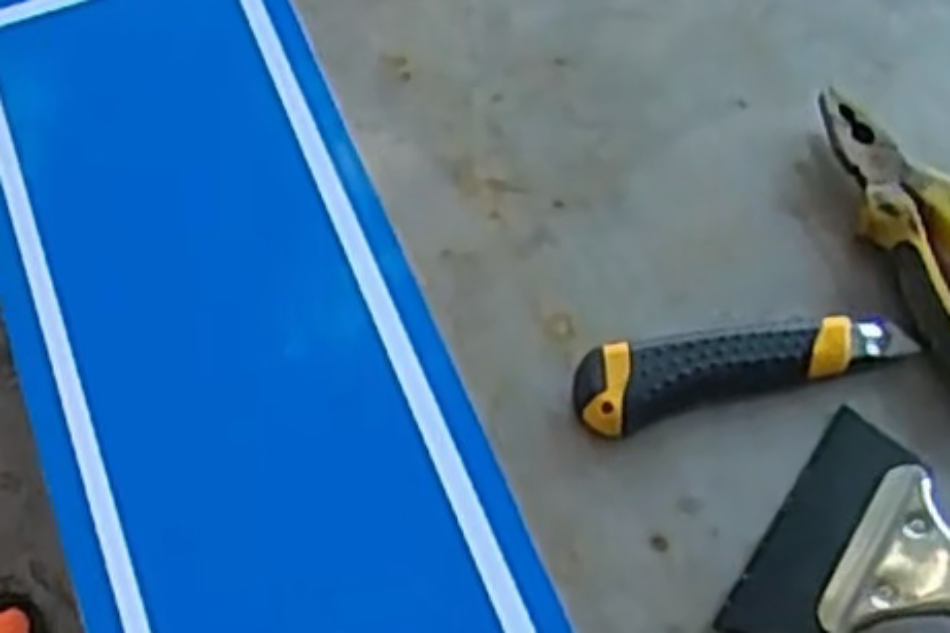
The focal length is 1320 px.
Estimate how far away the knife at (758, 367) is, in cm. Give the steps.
Opposite edges: (573, 411), (893, 323)
Actual span across the view ~ 16.1 cm
Apparent span = sqrt((893 - 573)**2 + (411 - 323)**2) = 332 px
Distance from the camera = focal length * actual span / apparent span = 1320 * 16.1 / 332 = 64.0 cm
